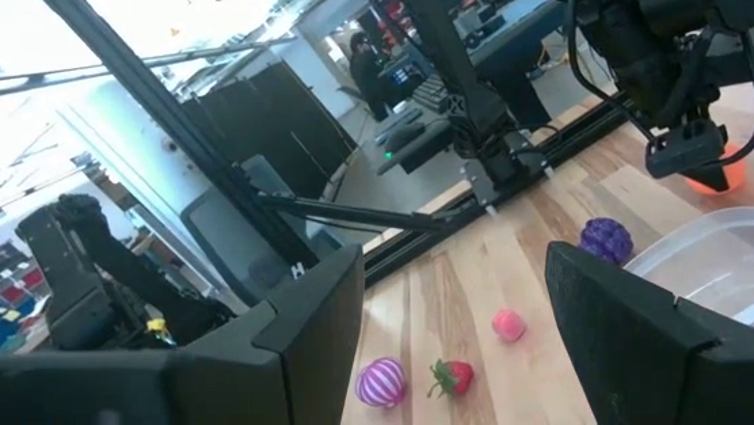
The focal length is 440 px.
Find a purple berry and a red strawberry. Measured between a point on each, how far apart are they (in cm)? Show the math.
Purple berry: at (606, 239), depth ~ 43.0 cm
Red strawberry: at (453, 372), depth ~ 43.3 cm
Difference across the image ~ 19.9 cm
Depth difference = 43.3 - 43.0 = 0.3 cm
Total distance = sqrt(difference across the image**2 + depth difference**2) = sqrt(19.9**2 + 0.3**2) = 19.9 cm
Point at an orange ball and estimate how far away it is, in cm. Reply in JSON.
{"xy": [735, 178], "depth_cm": 43.0}
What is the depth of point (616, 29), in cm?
37.2
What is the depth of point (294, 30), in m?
4.608
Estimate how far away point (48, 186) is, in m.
3.759
